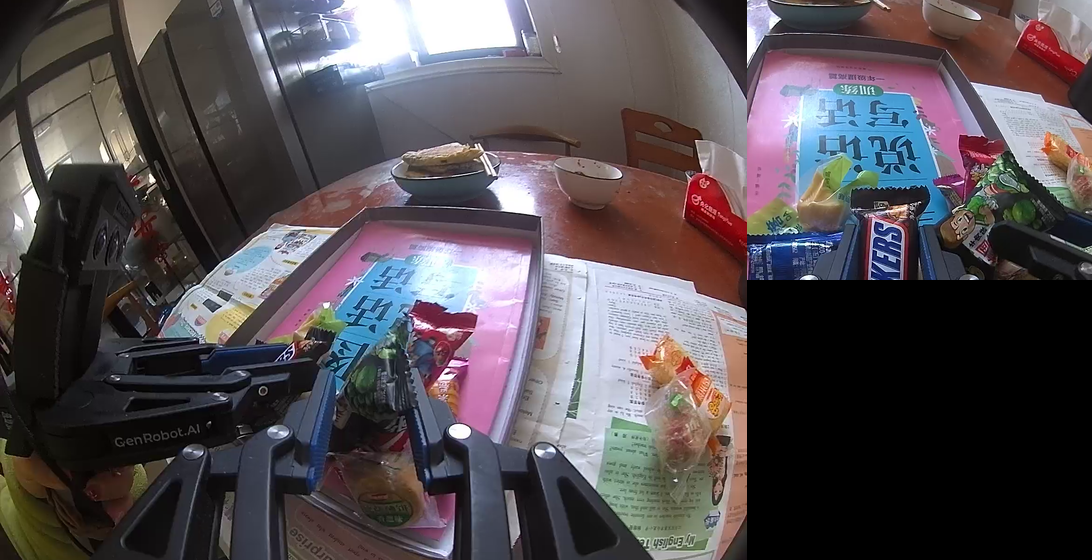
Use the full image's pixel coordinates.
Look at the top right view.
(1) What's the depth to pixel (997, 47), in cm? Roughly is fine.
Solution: About 53cm
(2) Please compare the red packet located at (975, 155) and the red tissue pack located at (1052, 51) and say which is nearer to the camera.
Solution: The red packet
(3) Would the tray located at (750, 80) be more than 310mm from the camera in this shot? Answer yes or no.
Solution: No
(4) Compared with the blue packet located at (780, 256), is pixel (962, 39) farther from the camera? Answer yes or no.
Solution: Yes
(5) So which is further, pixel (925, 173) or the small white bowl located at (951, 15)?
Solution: The small white bowl located at (951, 15)
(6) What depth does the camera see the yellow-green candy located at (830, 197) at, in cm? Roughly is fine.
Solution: About 14cm
